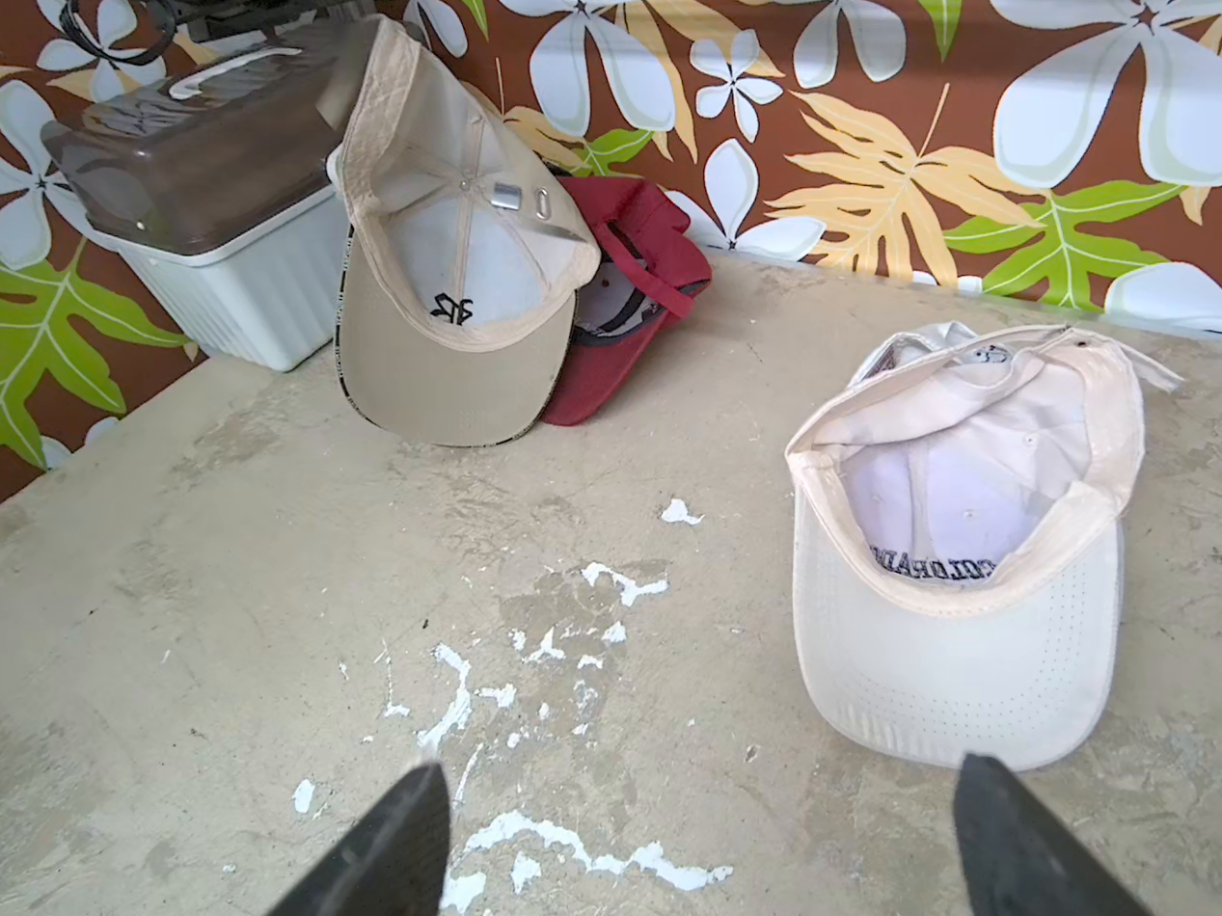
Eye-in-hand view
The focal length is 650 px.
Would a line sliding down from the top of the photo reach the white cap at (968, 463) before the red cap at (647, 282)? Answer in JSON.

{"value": "no"}

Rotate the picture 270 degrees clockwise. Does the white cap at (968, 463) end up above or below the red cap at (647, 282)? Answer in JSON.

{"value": "above"}

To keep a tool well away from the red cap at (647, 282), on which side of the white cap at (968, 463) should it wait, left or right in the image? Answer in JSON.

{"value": "right"}

